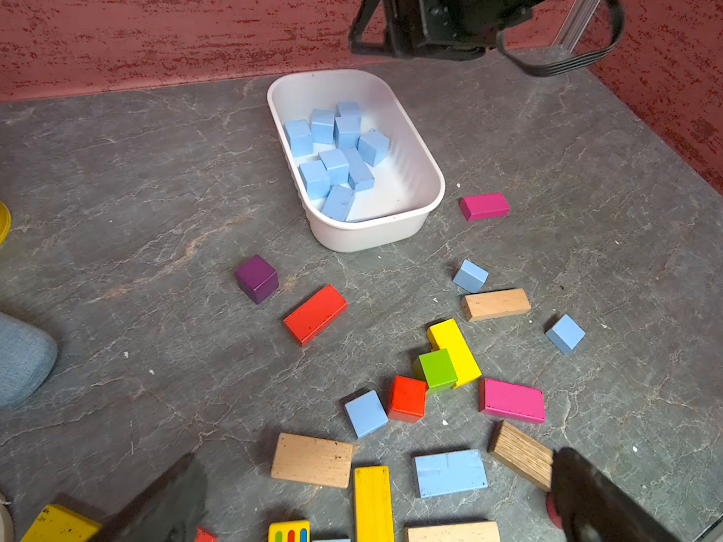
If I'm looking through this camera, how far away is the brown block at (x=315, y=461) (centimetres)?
27.4 cm.
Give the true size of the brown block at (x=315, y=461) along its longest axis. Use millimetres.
59 mm.
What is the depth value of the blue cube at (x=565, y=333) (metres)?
0.387 m.
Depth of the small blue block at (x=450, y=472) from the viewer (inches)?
11.8 in.
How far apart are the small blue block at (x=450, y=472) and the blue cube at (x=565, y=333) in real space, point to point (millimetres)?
195 mm.
